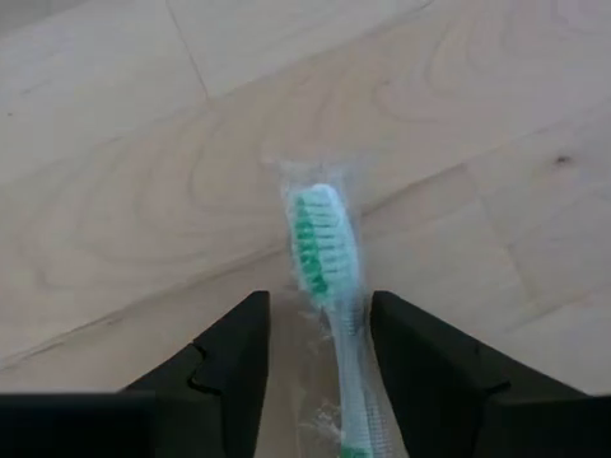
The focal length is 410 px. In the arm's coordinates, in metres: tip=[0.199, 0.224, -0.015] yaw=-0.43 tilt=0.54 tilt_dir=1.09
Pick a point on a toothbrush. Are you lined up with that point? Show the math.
Toothbrush: at (323, 242)
Going straight down, the gripper lands at: (318, 305)
Error right in the picture ≈ -0.001 m
Error up in the picture ≈ 0.013 m
Picture right, in the arm's axes = (cos(yaw), sin(yaw)) = (cos(-0.43), sin(-0.43)) = (0.909, -0.417)
Picture up, in the arm's axes = (-sin(yaw), cos(yaw)) = (0.417, 0.909)
Move = error right × picture right + error up × picture up = -0.001 × (0.909, -0.417) + 0.013 × (0.417, 0.909) = (0.005, 0.012) m
Target = tip + move = (0.199, 0.224) + (0.005, 0.012) = (0.204, 0.236) m
Distance to move = √(0.005² + 0.012²) = 0.013 m
Lined up (within 0.02 m)? 0.013 < 0.02, so yes
